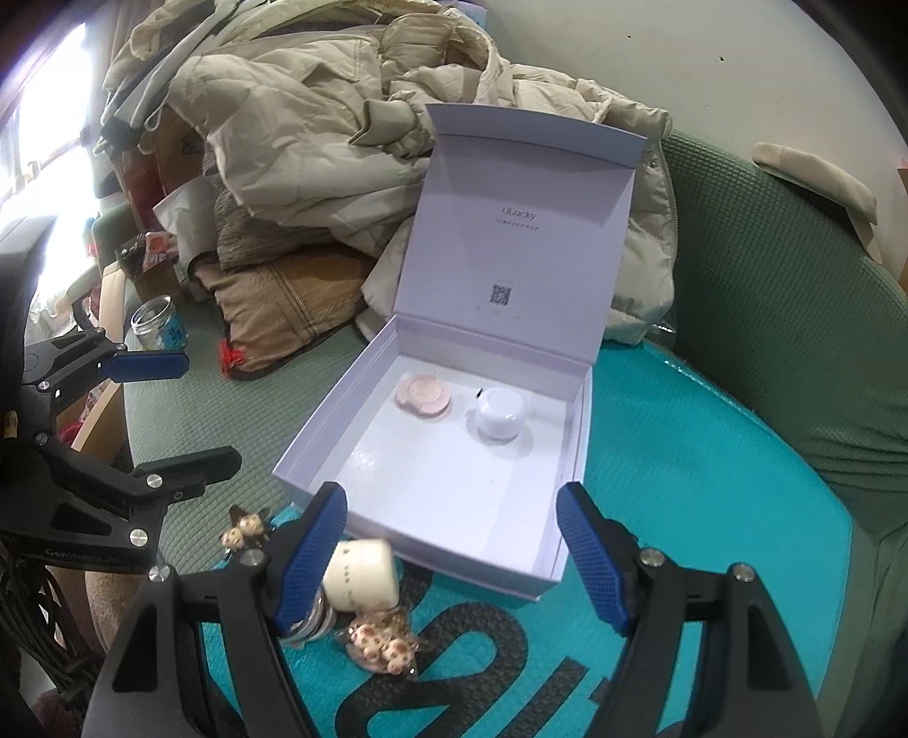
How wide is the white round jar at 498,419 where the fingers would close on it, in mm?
46 millimeters
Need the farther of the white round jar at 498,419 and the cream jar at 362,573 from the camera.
the white round jar
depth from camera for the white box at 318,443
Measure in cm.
28.3 centimeters
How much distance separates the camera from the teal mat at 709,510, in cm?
27.4 centimeters
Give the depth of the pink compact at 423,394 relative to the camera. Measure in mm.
350 millimeters
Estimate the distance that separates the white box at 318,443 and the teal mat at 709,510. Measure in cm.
39.0 centimeters
